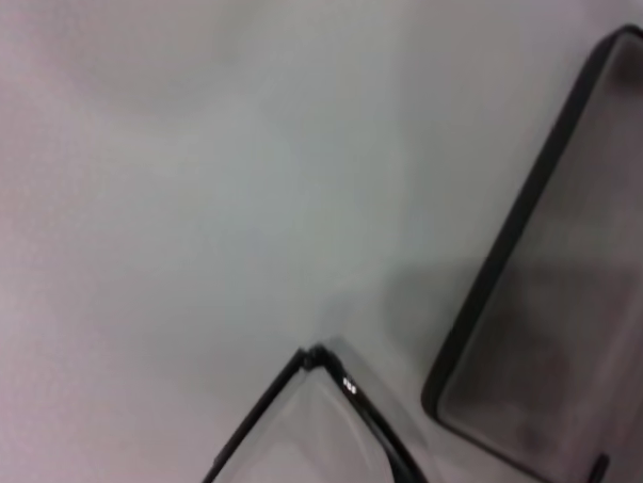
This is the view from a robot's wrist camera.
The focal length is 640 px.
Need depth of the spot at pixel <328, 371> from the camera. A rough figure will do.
23 centimetres
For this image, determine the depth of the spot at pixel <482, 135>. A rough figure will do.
24 centimetres
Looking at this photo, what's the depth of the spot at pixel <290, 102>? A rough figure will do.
23 centimetres
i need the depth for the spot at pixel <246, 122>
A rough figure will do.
22 centimetres
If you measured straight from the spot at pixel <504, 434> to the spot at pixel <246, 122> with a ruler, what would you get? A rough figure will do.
15 centimetres
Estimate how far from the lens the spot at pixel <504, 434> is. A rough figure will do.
24 centimetres
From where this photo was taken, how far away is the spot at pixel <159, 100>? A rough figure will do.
22 centimetres
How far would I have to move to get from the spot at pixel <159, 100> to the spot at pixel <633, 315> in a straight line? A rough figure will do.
19 centimetres
